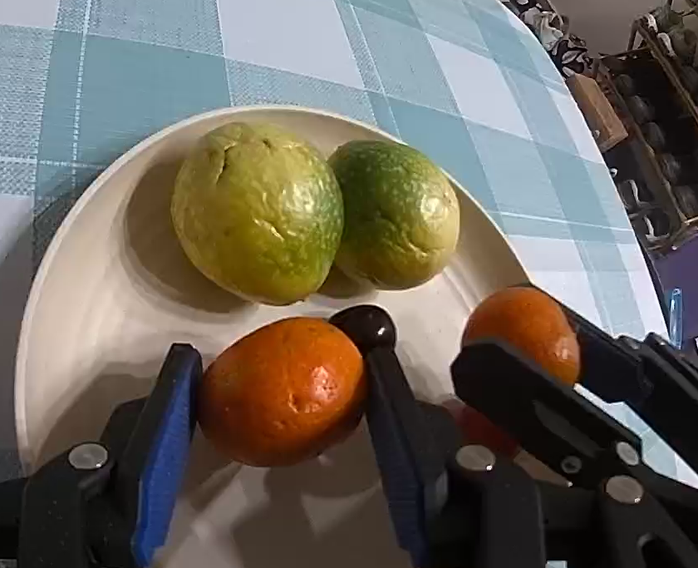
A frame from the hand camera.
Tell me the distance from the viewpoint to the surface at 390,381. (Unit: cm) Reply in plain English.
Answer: Relative to the camera, the surface at 390,381 sits at a depth of 10.7cm.
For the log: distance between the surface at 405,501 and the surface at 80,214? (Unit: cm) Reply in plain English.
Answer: As the crow flies, the surface at 405,501 to the surface at 80,214 is 9.3cm.
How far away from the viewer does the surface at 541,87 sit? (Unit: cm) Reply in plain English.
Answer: The surface at 541,87 appears at a camera distance of 37.4cm.
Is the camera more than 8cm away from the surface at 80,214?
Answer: yes
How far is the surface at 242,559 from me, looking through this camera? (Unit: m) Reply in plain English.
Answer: From the viewpoint of this photo, the surface at 242,559 is 0.123m away.
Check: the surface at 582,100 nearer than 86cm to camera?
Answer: no
